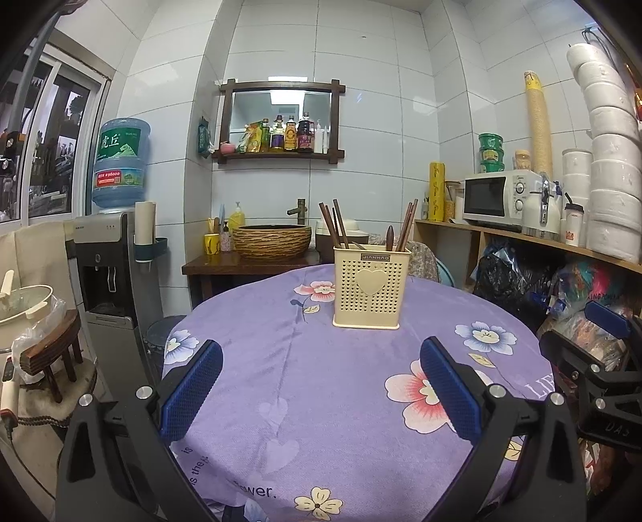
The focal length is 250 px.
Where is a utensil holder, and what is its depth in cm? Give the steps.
Location: (368, 278)
Opposite edges: (335, 285), (404, 288)
Apparent size = √((404 − 335)² + (288 − 285)²) = 69 px
True size ≈ 13.0 cm
Distance = focal length × true size / apparent size = 250 × 13.0 / 69 = 47.1 cm
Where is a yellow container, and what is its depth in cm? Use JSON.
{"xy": [437, 169], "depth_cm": 125.1}
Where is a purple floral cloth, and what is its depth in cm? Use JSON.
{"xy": [319, 421], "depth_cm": 23.9}
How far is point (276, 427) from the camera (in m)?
0.226
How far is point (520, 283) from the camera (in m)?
0.686
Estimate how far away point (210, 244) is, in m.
1.203
